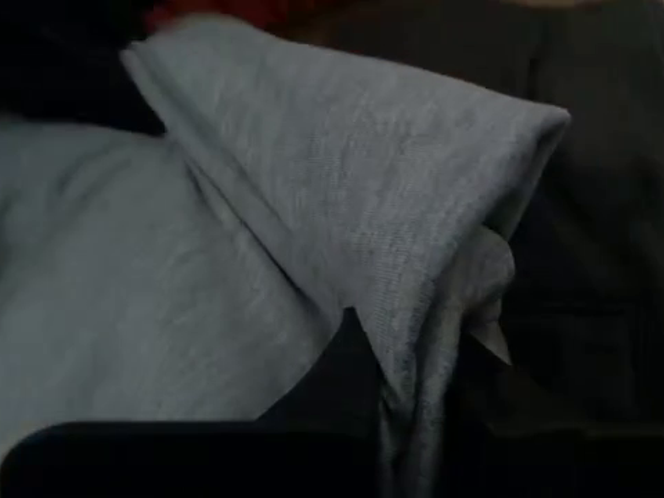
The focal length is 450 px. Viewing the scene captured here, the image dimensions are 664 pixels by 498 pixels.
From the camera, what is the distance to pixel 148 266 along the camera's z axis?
0.587 ft

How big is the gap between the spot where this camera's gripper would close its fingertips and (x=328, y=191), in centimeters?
3.7

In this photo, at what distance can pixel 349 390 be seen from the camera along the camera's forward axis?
2.60 inches

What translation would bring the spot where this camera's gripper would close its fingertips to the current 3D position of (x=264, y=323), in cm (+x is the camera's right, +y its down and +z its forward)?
(-3.8, 0.5, 3.9)

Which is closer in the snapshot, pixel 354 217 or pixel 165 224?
pixel 354 217

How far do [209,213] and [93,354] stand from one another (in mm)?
69

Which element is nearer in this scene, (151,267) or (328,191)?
(328,191)

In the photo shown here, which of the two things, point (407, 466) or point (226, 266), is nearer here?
point (407, 466)

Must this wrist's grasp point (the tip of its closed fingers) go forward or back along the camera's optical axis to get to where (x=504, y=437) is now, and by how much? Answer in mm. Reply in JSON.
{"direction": "back", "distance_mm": 54}

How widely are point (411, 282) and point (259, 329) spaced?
0.251 feet

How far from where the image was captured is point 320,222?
0.112m

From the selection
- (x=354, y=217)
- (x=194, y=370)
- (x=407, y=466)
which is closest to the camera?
(x=407, y=466)

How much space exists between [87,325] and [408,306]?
5.89 inches

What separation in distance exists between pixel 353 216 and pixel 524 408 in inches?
2.21

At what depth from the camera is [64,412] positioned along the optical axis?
16.9 centimetres

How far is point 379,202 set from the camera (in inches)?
3.93

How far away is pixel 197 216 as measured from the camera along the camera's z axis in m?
0.179

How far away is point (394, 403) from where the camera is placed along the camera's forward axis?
78 mm

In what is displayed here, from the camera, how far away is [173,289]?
16.7cm

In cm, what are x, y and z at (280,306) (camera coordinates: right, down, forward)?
(-1.7, 1.9, 14.7)

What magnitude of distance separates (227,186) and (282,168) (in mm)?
37

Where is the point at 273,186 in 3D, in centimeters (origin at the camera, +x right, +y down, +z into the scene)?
(-1.7, -1.9, 13.5)

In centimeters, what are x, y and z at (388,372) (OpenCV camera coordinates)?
(1.0, 2.2, 8.0)

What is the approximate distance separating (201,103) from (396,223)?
0.103m

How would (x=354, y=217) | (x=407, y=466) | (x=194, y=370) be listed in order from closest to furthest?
(x=407, y=466) → (x=354, y=217) → (x=194, y=370)

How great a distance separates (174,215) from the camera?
0.185m
